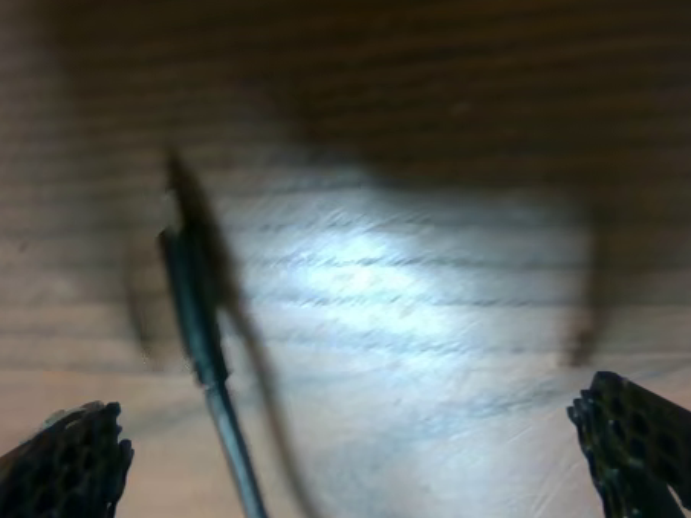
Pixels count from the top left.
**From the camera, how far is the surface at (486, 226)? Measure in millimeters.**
87 mm.

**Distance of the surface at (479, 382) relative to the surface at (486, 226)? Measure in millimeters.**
38 mm.

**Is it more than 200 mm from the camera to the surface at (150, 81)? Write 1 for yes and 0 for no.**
0

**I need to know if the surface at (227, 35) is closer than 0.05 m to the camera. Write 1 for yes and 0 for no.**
0

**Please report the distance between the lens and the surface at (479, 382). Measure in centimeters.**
10.7 cm.

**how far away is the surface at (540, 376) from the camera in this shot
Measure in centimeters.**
10.5 cm.

